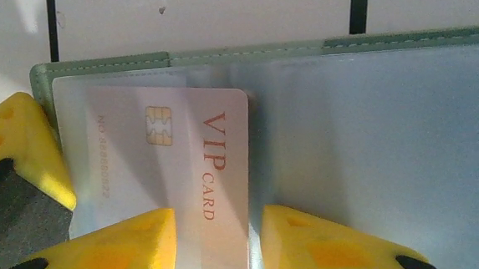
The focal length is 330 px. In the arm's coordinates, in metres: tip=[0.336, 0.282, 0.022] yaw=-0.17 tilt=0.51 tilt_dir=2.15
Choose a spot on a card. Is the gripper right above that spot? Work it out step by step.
Card: pixel (212, 149)
Going straight down, the gripper lands at: (221, 221)
Error right in the image ≈ -0.002 m
Error up in the image ≈ 0.022 m
Image right, in the arm's axes = (cos(yaw), sin(yaw)) = (cos(-0.17), sin(-0.17)) = (0.986, -0.169)
Image up, in the arm's axes = (-sin(yaw), cos(yaw)) = (0.169, 0.986)
Move = error right * image right + error up * image up = -0.002 * (0.986, -0.169) + 0.022 * (0.169, 0.986) = (0.002, 0.022) m
Goal = tip + move = (0.336, 0.282) + (0.002, 0.022) = (0.338, 0.304) m
Length of the move = sqrt(0.002^2 + 0.022^2) = 0.022 m
Lined up (within 0.02 m)? 0.022 >= 0.02, so no
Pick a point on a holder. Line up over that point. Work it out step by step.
Holder: pixel (236, 54)
Going straight down, the gripper lands at: (221, 221)
Error right in the image ≈ 0.004 m
Error up in the image ≈ 0.048 m
Image right, in the arm's axes = (cos(yaw), sin(yaw)) = (cos(-0.17), sin(-0.17)) = (0.986, -0.169)
Image up, in the arm's axes = (-sin(yaw), cos(yaw)) = (0.169, 0.986)
Move = error right * image right + error up * image up = 0.004 * (0.986, -0.169) + 0.048 * (0.169, 0.986) = (0.012, 0.047) m
Goal = tip + move = (0.336, 0.282) + (0.012, 0.047) = (0.348, 0.329) m
Length of the move = sqrt(0.012^2 + 0.047^2) = 0.049 m
Lined up to begin with (within 0.02 m)? 0.049 >= 0.02, so no
